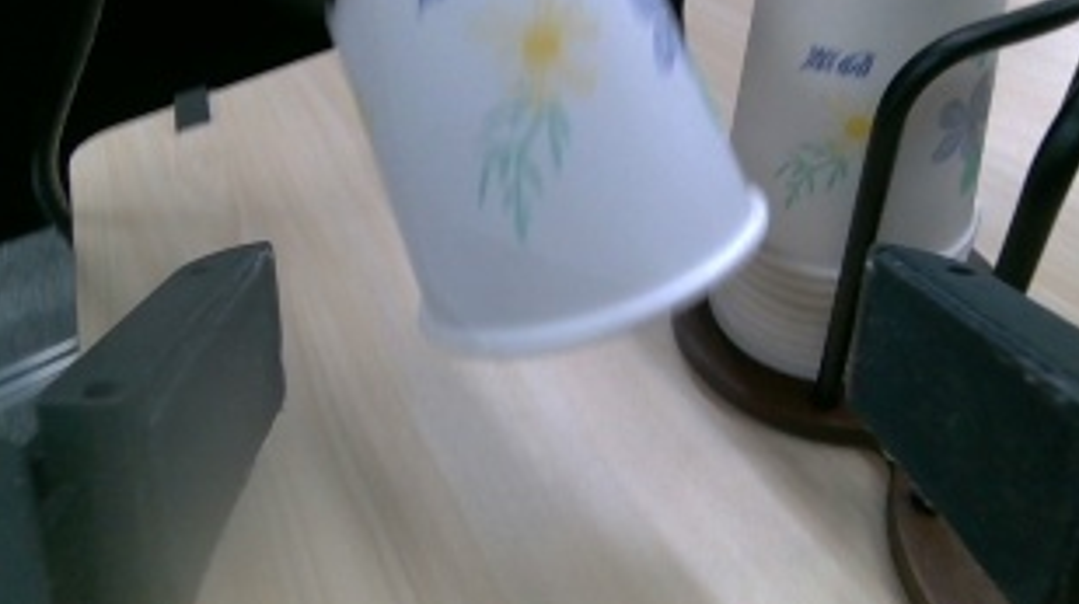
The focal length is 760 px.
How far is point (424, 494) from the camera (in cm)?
23.3
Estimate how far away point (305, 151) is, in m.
0.397
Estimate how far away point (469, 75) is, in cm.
11.5
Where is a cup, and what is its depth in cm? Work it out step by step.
Pixel: (577, 207)
Edge pixels: (363, 121), (673, 24)
Size in pixels = sqrt((673 - 363)^2 + (121 - 24)^2) = 325 px
Physical size ≈ 5.3 cm
Depth = focal length * physical size / size in pixels = 760 * 5.3 / 325 = 12.4 cm
